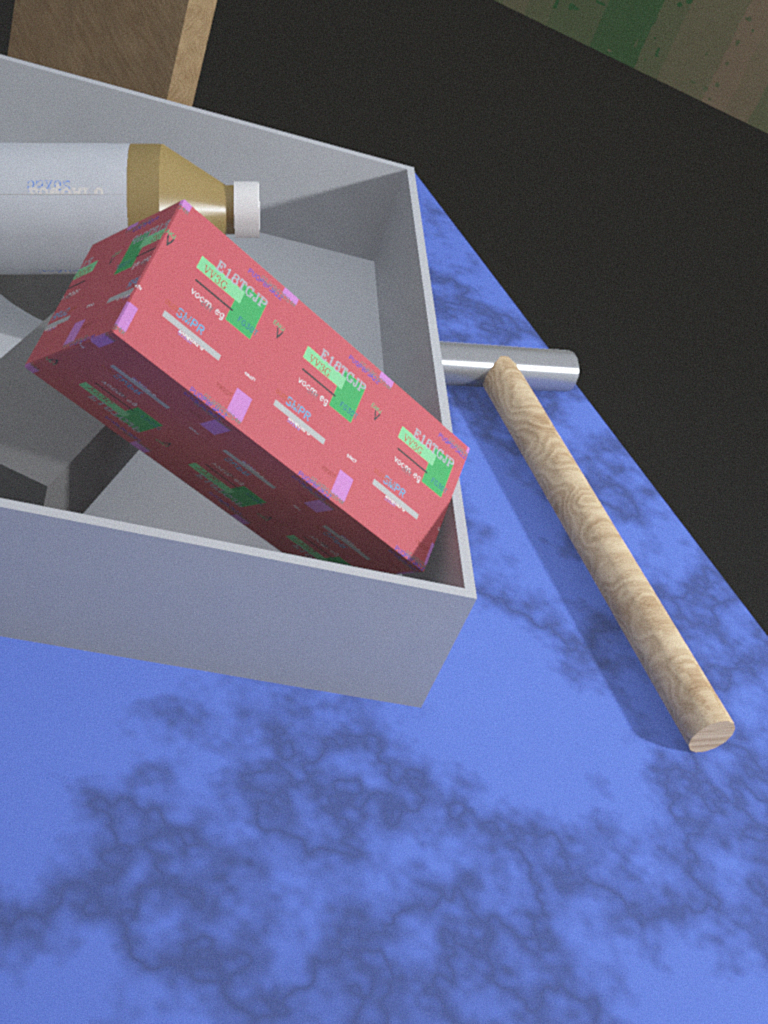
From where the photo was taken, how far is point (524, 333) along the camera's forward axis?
2.977ft

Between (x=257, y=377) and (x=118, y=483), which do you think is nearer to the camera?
(x=257, y=377)

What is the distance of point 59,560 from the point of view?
0.54 metres

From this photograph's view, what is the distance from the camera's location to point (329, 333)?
0.58 m

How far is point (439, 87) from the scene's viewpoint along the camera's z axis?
11.257 feet

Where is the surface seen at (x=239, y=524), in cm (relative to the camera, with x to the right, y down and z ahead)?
(-7.3, 0.6, 66.8)

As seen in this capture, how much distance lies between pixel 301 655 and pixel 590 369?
208.7 centimetres

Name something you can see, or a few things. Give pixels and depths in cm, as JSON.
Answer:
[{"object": "hammer", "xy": [591, 525], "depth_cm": 72.6}]

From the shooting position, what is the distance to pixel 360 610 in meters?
0.57

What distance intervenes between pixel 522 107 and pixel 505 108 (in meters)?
0.07

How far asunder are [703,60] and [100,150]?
362.8cm

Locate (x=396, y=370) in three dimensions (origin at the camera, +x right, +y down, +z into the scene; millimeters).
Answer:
(7, -84, 780)

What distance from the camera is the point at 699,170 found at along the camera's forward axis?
357.1 cm

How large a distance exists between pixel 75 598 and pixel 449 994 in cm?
22.2

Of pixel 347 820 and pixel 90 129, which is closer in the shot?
pixel 347 820

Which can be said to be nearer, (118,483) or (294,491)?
(294,491)

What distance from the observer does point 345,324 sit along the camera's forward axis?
839mm

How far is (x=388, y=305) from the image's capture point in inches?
32.96
